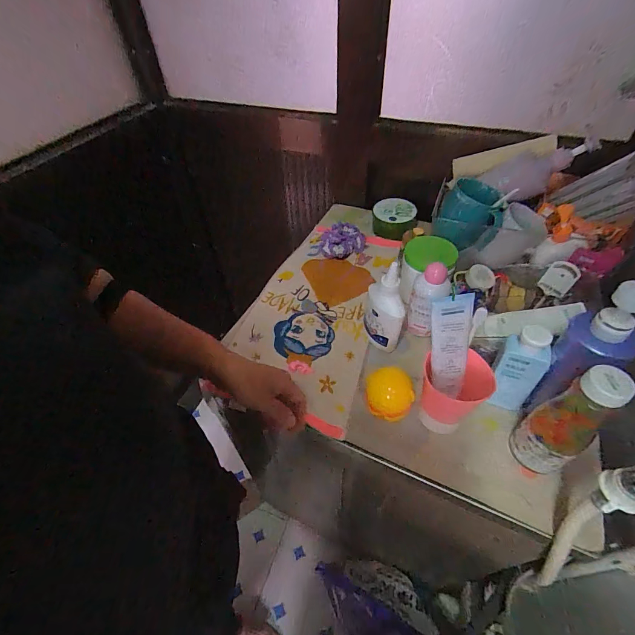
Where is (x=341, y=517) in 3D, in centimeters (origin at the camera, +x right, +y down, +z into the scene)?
(8.0, 65.6, 111.8)

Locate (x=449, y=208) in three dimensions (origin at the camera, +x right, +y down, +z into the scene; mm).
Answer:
(236, -194, 611)

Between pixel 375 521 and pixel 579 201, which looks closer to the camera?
pixel 579 201

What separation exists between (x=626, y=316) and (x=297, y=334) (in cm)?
45.2

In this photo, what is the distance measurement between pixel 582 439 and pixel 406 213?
0.56m

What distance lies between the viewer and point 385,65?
61.1cm

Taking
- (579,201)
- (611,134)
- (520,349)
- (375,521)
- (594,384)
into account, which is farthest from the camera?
(375,521)

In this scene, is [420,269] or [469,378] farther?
[420,269]

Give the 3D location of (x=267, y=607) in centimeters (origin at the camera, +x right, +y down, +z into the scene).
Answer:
(-14.9, 85.6, 100.8)

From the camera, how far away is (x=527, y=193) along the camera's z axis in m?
0.65

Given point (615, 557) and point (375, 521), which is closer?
point (615, 557)

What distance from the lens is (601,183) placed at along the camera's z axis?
53.8cm

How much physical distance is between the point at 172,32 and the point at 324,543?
1404 mm

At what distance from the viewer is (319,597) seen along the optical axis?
1.02 m

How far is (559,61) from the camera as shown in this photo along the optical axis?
2.237ft

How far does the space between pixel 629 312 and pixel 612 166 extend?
0.32 m

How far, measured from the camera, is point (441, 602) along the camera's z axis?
0.83m

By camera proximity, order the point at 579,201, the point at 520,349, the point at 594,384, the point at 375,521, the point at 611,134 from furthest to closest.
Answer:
the point at 375,521 > the point at 611,134 > the point at 579,201 > the point at 520,349 > the point at 594,384

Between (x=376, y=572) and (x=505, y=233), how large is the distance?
2.970 ft

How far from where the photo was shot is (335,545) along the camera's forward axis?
3.594 feet

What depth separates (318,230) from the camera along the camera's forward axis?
845 mm

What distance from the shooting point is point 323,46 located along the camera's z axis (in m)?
0.54

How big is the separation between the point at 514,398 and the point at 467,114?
0.70m
